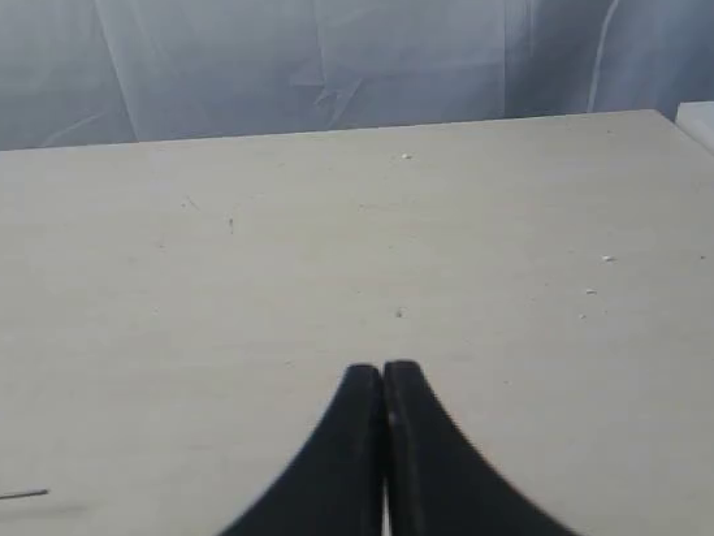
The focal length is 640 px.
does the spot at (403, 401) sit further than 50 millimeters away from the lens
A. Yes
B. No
A.
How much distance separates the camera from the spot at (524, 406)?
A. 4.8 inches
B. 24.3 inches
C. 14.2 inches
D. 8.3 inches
C.
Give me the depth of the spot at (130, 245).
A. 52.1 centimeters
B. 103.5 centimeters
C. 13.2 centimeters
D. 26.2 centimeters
A.
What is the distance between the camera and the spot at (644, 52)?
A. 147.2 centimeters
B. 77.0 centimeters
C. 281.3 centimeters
B.
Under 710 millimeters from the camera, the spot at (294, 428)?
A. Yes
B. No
A.
